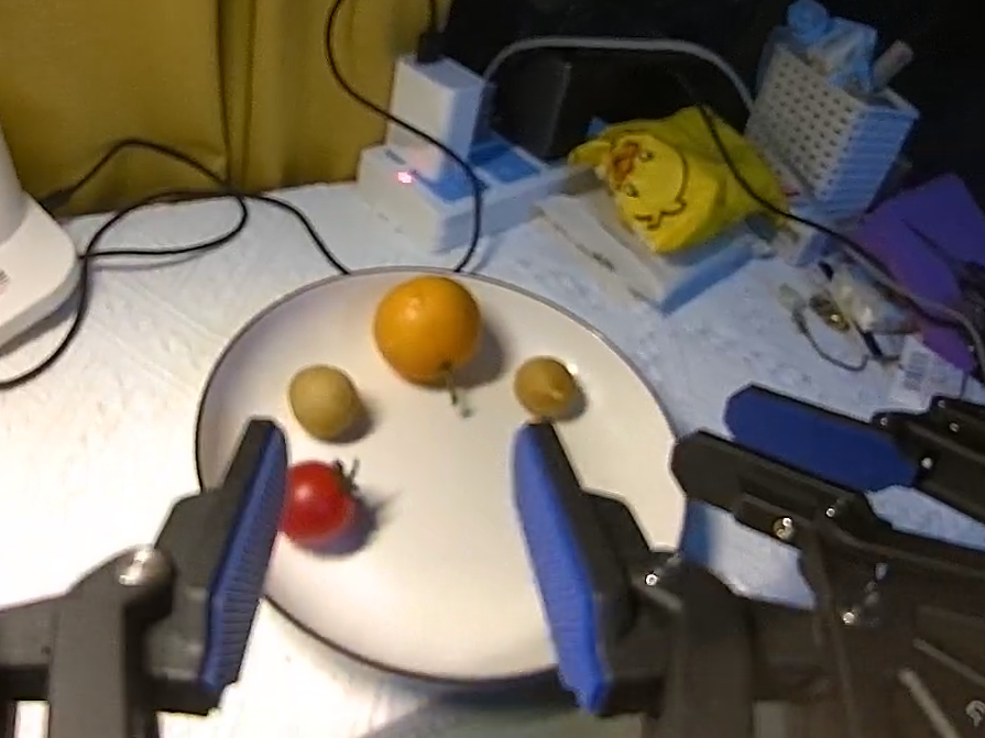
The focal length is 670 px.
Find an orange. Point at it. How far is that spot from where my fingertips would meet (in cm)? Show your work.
Where the fingertips would meet: at (393, 449), depth ≈ 13.1 cm
Orange: at (426, 326), depth ≈ 25.7 cm
Ahead = object depth - fingertip depth = 25.7 - 13.1 = 12.6 cm
Right of the fingertips ≈ 1.2 cm
Down from the fingertips ≈ -1.5 cm
Total distance = √(ahead² + right² + down²) = √(12.6² + 1.2² + (-1.5)²) = 12.7 cm
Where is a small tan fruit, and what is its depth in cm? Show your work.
Pixel: (327, 403)
Edge pixels: (300, 370), (350, 434)
Span in the image = √((350 - 300)² + (434 - 370)²) = 81 px
Actual span ≈ 3.0 cm
Depth = focal length × actual span / span in the image = 670 × 3.0 / 81 = 24.8 cm
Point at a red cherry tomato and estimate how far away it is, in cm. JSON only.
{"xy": [321, 502], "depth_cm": 20.3}
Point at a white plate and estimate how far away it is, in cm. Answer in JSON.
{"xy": [446, 609], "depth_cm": 20.2}
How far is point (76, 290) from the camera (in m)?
0.289
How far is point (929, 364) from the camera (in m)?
0.315
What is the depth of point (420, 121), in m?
0.348
